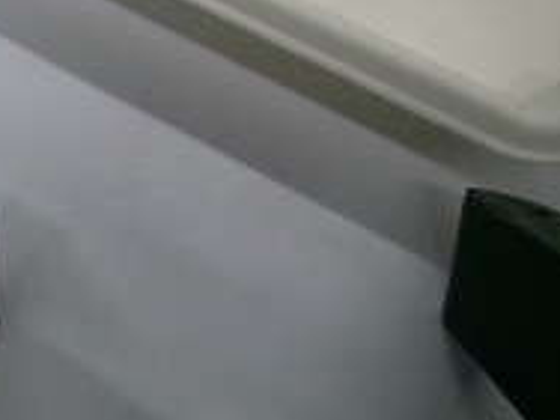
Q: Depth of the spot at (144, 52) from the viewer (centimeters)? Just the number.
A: 11.9
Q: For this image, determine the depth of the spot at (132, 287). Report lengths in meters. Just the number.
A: 0.105
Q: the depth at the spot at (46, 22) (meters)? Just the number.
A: 0.118
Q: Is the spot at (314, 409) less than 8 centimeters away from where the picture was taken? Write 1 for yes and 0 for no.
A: 0
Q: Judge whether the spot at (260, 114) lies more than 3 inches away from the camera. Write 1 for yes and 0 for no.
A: 1
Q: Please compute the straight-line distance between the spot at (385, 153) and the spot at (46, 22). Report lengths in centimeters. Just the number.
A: 6.8
